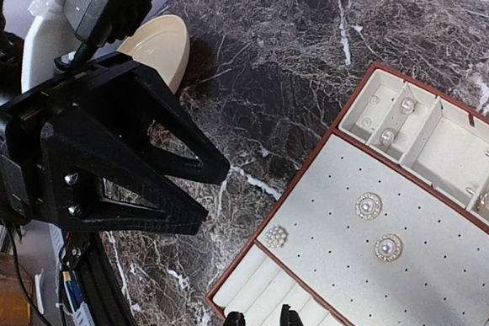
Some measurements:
Is a gripper opening of 2.7 centimeters wide enough to fit around the small round cluster stud at (278, 235)? True or false? True
in this photo, which way does the sparkly stud at (369, 201) have to slide to end up at the small round cluster stud at (278, 235): right or left? left
